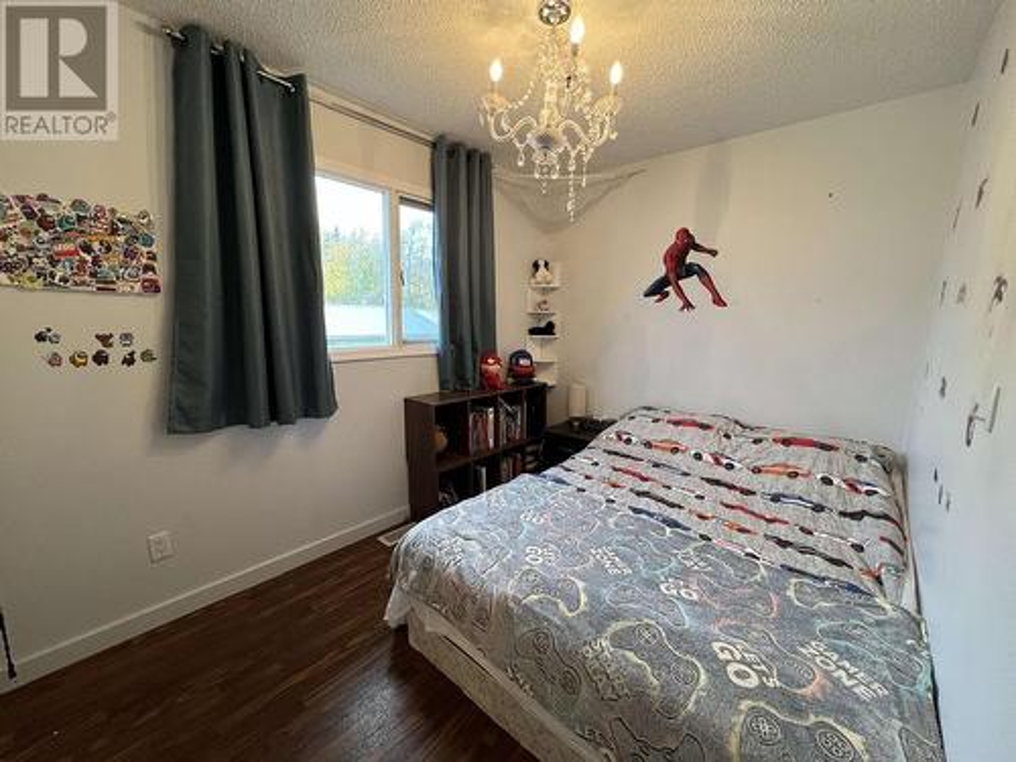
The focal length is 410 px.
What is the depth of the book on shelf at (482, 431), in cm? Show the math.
Endpoints: (482, 405), (482, 451)
Physical span ≈ 30.6 cm
Span in pixels = 451 − 405 = 46 px
Depth = focal length × physical span ÷ span in pixels = 410 × 30.6 ÷ 46 = 272.7 cm
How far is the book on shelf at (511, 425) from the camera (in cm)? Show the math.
Endpoints: (502, 400), (504, 445)
Physical span ≈ 31.7 cm
Span in pixels = √((504 − 502)² + (445 − 400)²) = 45 px
Depth = focal length × physical span ÷ span in pixels = 410 × 31.7 ÷ 45 = 288.8 cm
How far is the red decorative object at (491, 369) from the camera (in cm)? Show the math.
Endpoints: (490, 351), (493, 391)
Physical span ≈ 27.3 cm
Span in pixels = √((493 − 490)² + (391 − 351)²) = 40 px
Depth = focal length × physical span ÷ span in pixels = 410 × 27.3 ÷ 40 = 279.8 cm
